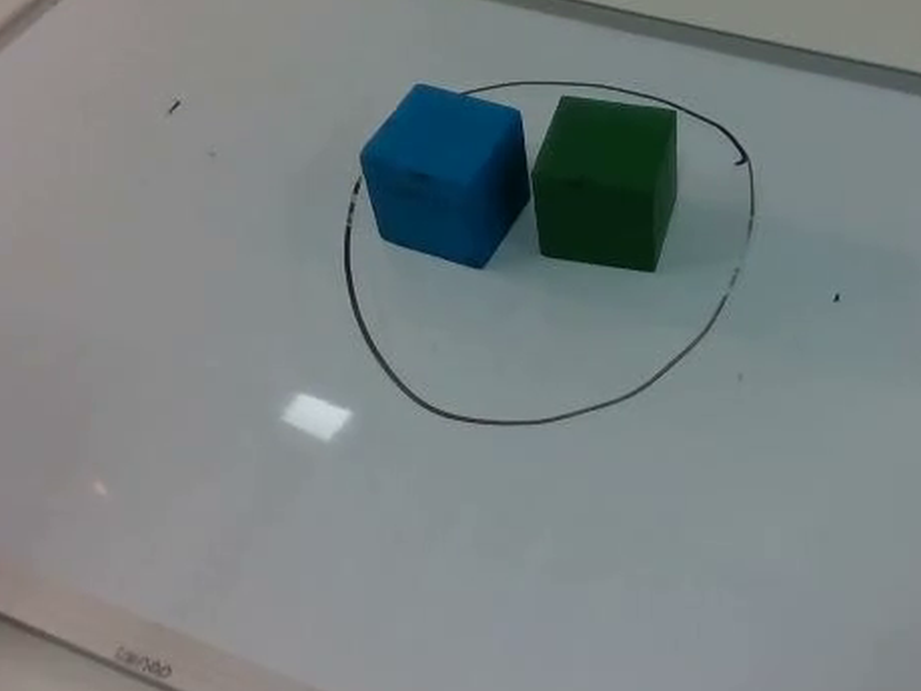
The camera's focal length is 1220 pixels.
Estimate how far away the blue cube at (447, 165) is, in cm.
50.9
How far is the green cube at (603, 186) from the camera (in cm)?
49.6
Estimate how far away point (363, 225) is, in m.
0.534
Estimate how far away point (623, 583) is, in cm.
41.5
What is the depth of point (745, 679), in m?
0.392
